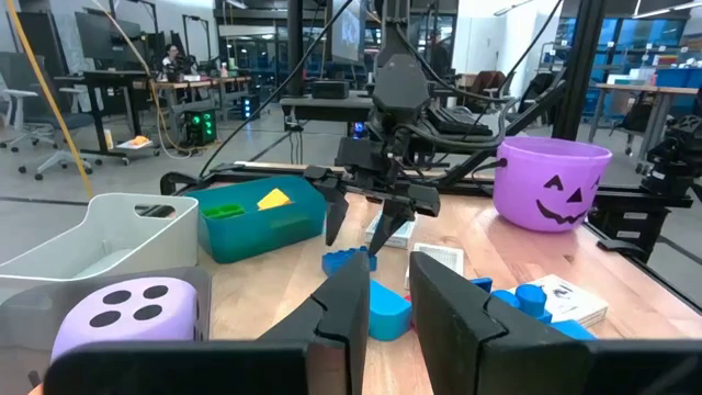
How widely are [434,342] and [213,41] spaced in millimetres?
5633

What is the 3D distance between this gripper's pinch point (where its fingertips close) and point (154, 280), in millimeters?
239

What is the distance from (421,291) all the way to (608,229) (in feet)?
2.678

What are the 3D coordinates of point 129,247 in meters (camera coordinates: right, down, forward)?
(-0.299, 0.062, 0.472)

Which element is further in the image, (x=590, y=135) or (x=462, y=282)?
(x=590, y=135)

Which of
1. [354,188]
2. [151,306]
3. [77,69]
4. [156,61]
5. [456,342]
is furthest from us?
[156,61]

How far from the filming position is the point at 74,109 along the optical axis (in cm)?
388.4

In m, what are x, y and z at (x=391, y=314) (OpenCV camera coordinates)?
(0.035, 0.106, 0.332)

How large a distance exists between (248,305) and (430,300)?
341 millimetres

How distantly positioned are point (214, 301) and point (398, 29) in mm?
424

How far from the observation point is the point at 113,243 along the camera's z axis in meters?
0.464

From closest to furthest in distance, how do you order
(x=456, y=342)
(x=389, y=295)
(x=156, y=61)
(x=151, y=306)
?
(x=456, y=342) → (x=151, y=306) → (x=389, y=295) → (x=156, y=61)

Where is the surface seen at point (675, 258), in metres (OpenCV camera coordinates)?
(2.045, 0.364, 2.239)

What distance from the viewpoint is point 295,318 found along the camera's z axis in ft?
0.217

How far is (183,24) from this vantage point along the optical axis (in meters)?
4.566

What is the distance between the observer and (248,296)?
398 millimetres

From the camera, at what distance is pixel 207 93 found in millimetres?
5132

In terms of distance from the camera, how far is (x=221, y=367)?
0.036m

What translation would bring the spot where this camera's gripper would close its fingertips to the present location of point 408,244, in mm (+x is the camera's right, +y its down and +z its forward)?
(70, 44, 411)

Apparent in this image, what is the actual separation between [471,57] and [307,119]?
421.2cm

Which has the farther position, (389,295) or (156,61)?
(156,61)

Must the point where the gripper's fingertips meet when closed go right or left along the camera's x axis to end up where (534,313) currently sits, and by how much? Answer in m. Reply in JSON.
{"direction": "right", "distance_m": 0.153}

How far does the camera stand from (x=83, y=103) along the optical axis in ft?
12.748

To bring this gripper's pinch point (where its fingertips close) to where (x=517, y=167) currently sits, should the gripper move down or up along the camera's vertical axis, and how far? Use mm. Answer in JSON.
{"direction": "up", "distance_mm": 73}

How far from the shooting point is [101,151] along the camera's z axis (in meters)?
3.941

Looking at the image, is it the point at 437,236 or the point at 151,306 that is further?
the point at 437,236
